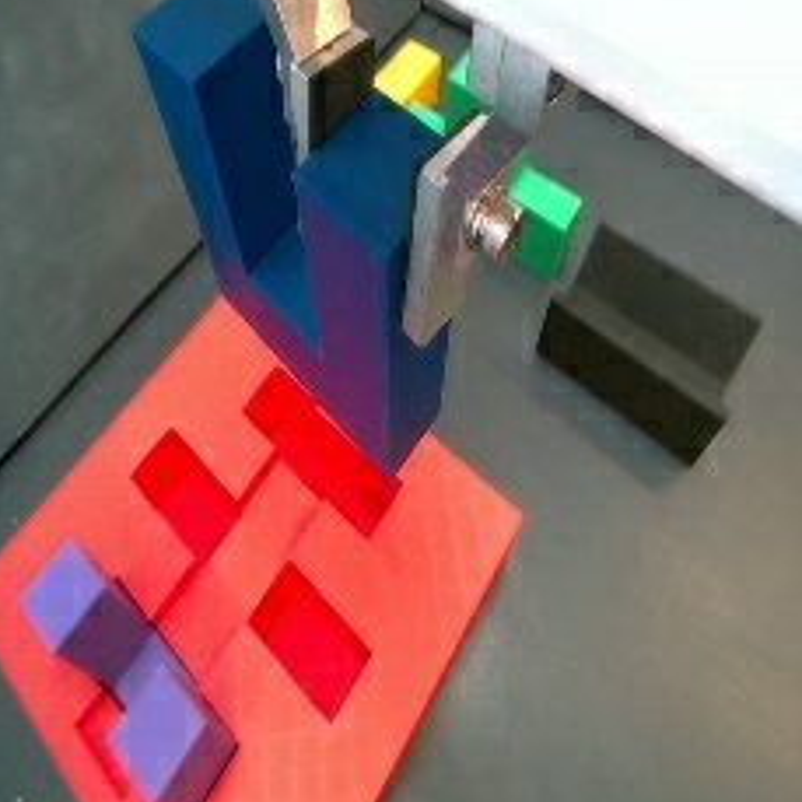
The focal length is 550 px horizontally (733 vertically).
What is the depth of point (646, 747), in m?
0.303
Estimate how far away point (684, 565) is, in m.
0.343
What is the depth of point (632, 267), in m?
0.409
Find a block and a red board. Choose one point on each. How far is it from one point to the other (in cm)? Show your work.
Block: at (173, 744), depth ≈ 22.3 cm
Red board: at (323, 604), depth ≈ 32.2 cm
Offset across the image ≈ 6.0 cm
Depth offset = 32.2 - 22.3 = 9.9 cm
Distance = √(offset across the image² + depth offset²) = √(6.0² + 9.9²) = 11.6 cm
